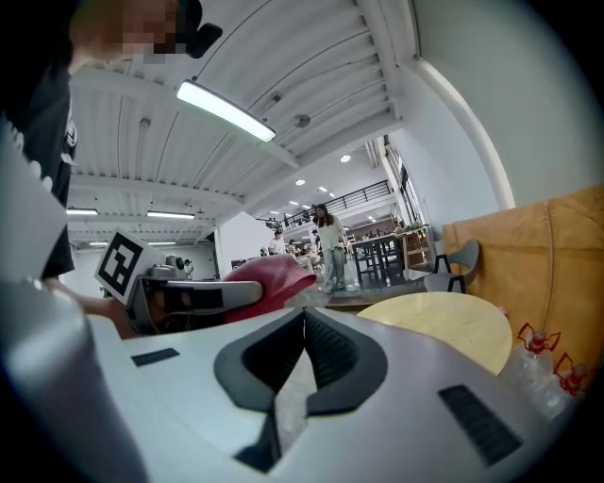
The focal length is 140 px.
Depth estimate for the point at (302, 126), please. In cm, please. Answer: Maybe 148.0 cm.
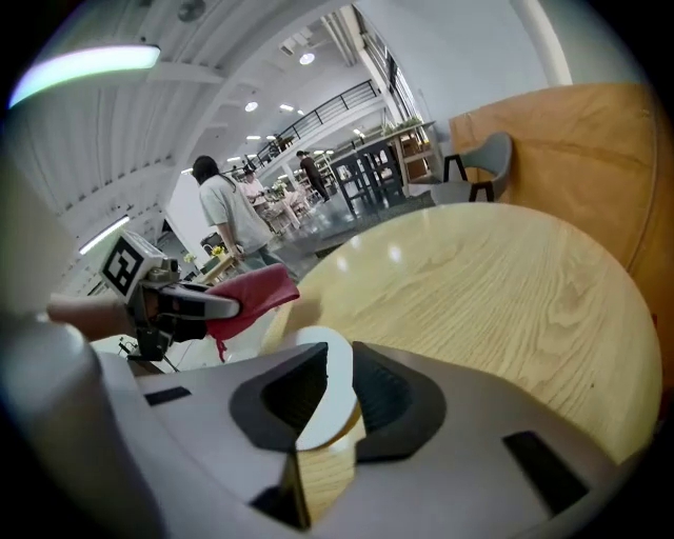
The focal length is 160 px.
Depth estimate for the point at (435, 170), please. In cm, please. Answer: Maybe 185.2 cm.
